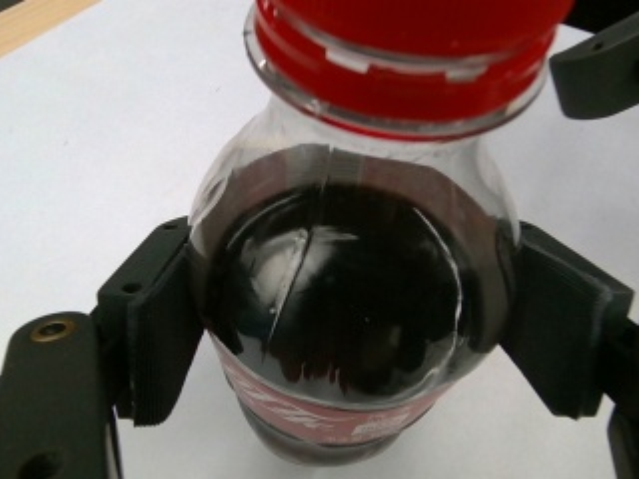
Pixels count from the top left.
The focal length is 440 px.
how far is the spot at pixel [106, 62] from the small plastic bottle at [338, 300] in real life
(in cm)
about 33.1 cm
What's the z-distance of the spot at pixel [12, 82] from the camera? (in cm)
about 30.3 cm
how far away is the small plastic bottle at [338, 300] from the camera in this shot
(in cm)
about 6.8 cm
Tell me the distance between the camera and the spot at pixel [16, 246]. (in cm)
about 23.1 cm
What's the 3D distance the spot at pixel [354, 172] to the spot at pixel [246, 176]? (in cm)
about 1.9 cm
